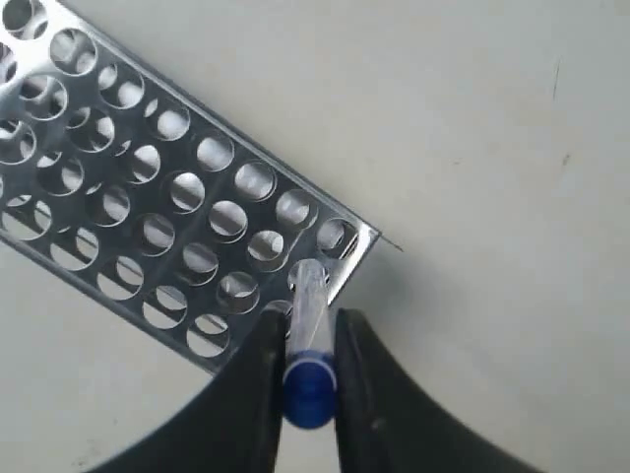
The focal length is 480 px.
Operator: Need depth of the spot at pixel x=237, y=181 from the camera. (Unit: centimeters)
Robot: 24.3 centimeters
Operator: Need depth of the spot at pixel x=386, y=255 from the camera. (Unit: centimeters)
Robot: 34.4 centimeters
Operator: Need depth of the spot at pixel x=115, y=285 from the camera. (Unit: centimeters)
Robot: 24.3 centimeters
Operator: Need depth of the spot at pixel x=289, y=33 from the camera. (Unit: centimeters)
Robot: 32.7 centimeters
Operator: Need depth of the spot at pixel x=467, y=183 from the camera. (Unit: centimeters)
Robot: 34.8 centimeters
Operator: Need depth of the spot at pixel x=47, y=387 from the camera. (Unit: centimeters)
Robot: 31.8 centimeters
